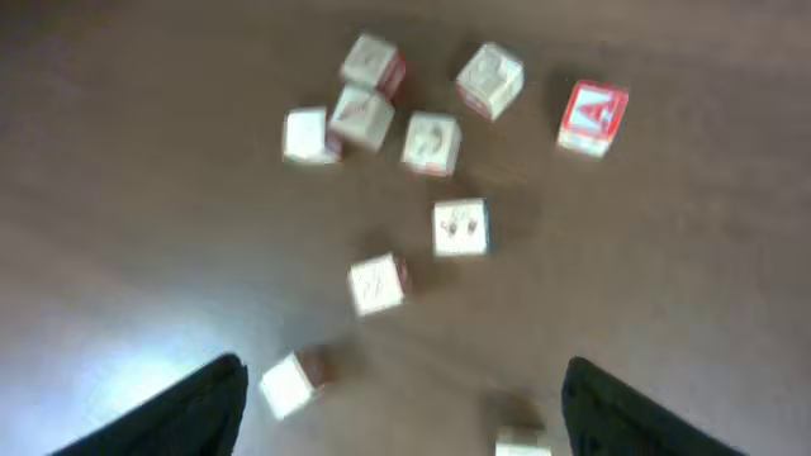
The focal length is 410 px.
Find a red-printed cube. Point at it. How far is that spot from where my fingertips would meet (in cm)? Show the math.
Where the fingertips would meet: at (401, 377), depth ≈ 9.5 cm
Red-printed cube: at (593, 117), depth ≈ 24.3 cm
Forward = object depth - fingertip depth = 24.3 - 9.5 = 14.8 cm
Right of the fingertips ≈ 11.4 cm
Down from the fingertips ≈ -10.0 cm
Straight-line distance = √(forward² + right² + down²) = √(14.8² + 11.4² + (-10.0)²) = 21.2 cm
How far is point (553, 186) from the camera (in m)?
0.27
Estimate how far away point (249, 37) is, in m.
0.36
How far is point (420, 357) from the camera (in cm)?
28.4
